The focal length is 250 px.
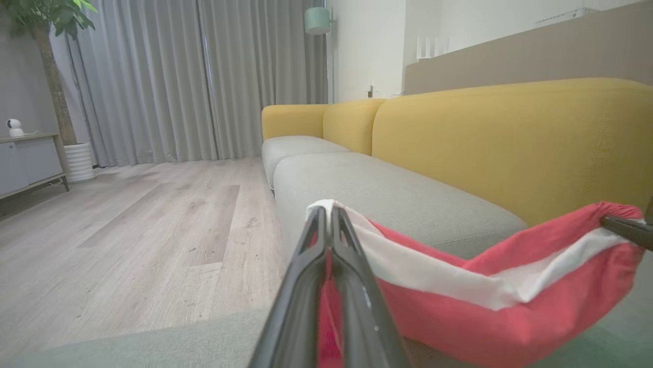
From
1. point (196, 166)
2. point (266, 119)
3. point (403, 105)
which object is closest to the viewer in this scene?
point (403, 105)

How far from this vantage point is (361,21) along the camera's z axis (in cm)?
223.9

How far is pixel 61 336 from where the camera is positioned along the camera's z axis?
68.4 centimetres

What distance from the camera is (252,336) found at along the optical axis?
265 millimetres

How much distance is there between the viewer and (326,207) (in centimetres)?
10.4

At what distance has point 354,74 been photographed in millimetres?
2527

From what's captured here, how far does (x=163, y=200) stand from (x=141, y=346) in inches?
72.37

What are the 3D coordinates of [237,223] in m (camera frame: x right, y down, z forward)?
(-0.509, 0.163, 1.416)

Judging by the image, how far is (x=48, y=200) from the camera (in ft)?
6.022

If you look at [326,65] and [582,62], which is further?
[326,65]

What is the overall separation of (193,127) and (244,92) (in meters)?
0.797

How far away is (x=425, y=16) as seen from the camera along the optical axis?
5.337ft

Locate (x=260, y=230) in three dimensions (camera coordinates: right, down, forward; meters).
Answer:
(-0.353, 0.189, 1.322)

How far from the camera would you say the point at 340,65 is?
9.502ft

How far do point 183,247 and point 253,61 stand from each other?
110.27 inches

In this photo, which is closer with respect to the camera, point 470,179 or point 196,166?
point 470,179

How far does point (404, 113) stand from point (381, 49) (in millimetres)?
1061

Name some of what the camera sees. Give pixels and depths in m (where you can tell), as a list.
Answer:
- garment (484, 302)
- yellow sofa backrest (510, 137): 0.682 m
